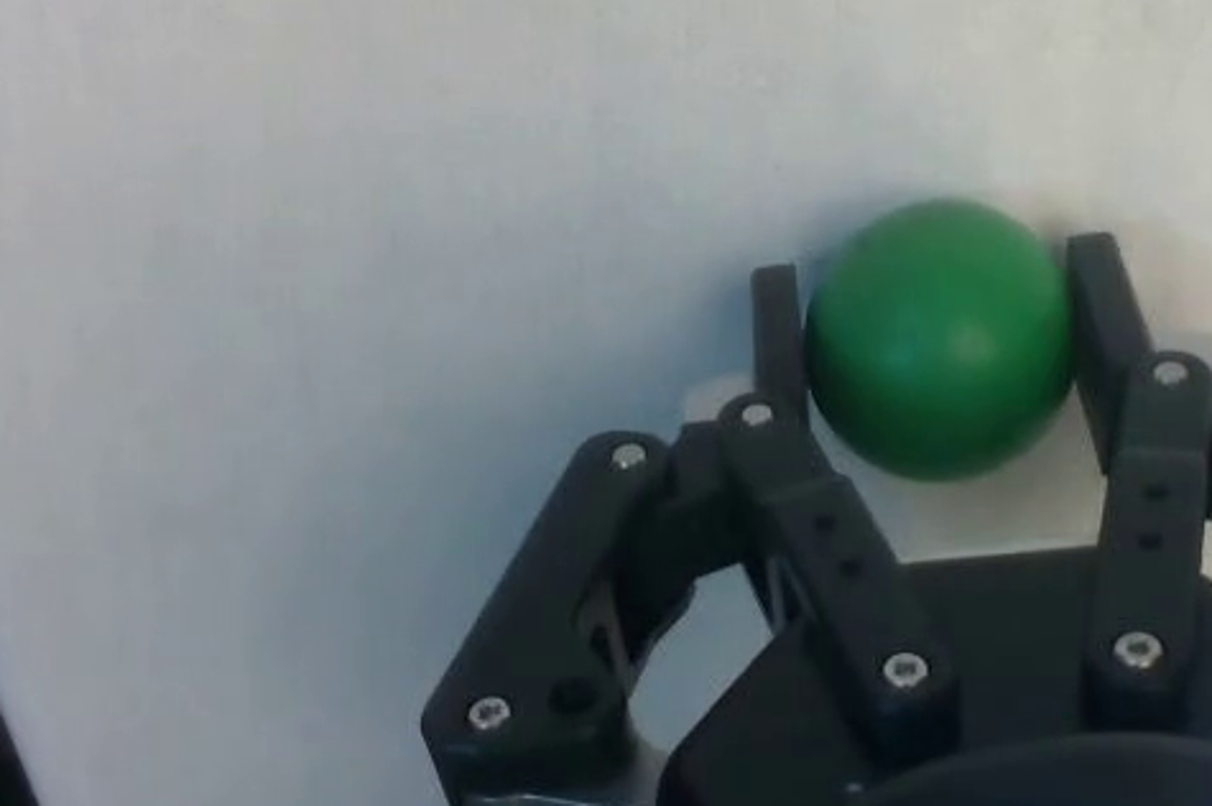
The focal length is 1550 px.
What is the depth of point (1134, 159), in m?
0.252
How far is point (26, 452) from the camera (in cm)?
30.1
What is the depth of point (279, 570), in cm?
31.2
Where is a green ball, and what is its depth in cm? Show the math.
Location: (940, 335)
Edges: (938, 200), (938, 478)
Size in pixels = 478 - 200 = 278 px
Real size ≈ 4.4 cm
Distance from the camera = focal length · real size / size in pixels = 1550 · 4.4 / 278 = 24.5 cm
